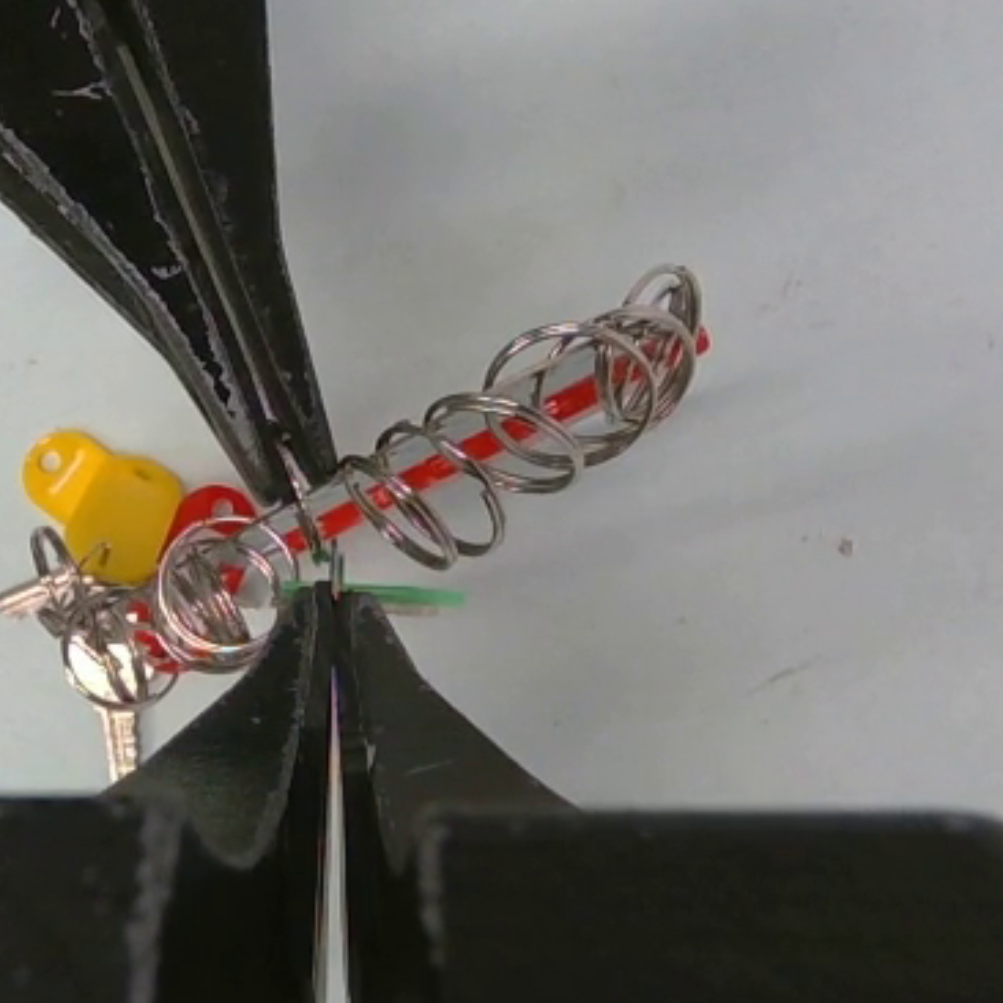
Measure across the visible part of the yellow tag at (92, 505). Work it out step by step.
Real size ~ 2.8 cm
Endpoints: (73, 555), (114, 453)
Size in the image = sqrt((114 - 73)**2 + (555 - 453)**2) = 110 px
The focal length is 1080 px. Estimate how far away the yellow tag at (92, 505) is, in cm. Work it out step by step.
Depth = focal length * real size / size in the image = 1080 * 2.8 / 110 = 27.5 cm
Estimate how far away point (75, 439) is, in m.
0.280
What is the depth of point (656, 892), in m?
0.032
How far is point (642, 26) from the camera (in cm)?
29.6
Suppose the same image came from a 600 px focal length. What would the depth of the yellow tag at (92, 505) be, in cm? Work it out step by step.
Depth = focal length * real size / size in the image = 600 * 2.8 / 110 = 15.3 cm
